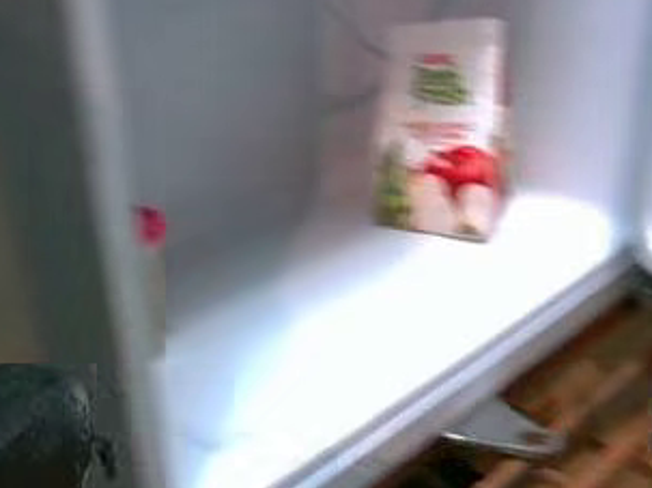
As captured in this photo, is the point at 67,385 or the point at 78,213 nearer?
the point at 67,385

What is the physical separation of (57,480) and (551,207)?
1.615 ft

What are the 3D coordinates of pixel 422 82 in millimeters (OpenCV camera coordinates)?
(56, -92, 514)

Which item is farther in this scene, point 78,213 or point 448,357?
point 448,357

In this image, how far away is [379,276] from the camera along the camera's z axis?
18.65 inches

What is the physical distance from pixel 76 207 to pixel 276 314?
20.9 cm

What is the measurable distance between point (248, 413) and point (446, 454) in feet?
0.348

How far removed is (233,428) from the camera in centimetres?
35.2

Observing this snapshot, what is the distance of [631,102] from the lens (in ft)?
1.657

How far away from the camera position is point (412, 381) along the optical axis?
0.388 meters

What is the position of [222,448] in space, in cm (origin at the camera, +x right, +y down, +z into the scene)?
(-4.1, 8.1, 34.1)

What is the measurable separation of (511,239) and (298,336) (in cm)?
16.0

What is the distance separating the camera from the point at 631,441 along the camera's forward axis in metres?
0.427

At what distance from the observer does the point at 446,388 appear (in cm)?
40.4

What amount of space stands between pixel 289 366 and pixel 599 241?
21.9 centimetres

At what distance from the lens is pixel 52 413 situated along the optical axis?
0.085 m

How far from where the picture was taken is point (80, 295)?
245mm

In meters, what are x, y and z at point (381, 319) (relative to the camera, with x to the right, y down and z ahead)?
(0.028, 0.038, 0.433)

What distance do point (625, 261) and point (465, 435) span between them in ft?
0.532

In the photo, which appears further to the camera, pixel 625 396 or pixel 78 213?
pixel 625 396

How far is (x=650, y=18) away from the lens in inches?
19.14

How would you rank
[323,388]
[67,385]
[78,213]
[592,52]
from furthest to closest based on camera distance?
[592,52] → [323,388] → [78,213] → [67,385]

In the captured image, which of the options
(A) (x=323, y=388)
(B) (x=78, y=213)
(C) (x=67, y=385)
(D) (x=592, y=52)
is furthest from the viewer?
(D) (x=592, y=52)
